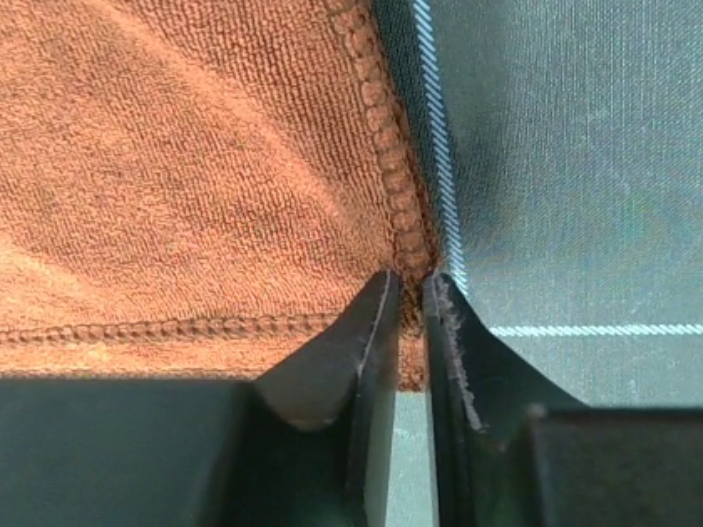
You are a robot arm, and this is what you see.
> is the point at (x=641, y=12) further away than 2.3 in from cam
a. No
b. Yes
b.
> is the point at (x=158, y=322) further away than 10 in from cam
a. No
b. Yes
a.
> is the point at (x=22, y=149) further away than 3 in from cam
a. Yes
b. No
a.
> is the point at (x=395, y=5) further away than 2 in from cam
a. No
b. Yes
b.
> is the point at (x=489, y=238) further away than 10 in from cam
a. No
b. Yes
a.
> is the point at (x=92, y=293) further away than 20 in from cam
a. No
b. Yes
a.
